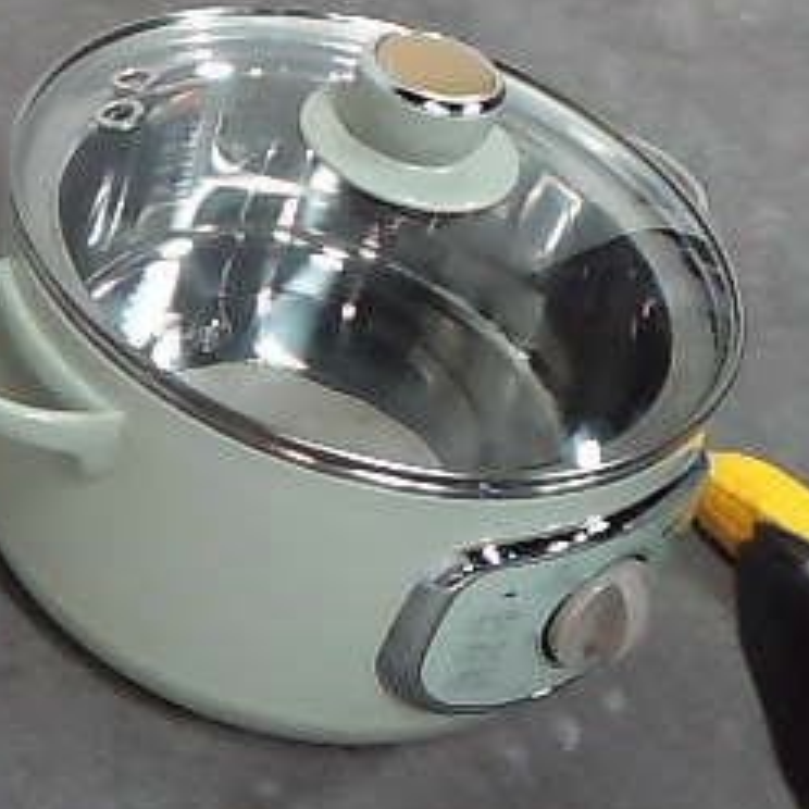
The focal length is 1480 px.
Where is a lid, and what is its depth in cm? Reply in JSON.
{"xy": [474, 321], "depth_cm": 56.1}
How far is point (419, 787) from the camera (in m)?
0.476
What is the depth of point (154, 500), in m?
0.410
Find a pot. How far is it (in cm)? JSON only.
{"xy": [353, 353], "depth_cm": 58.8}
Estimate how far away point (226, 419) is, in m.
0.389
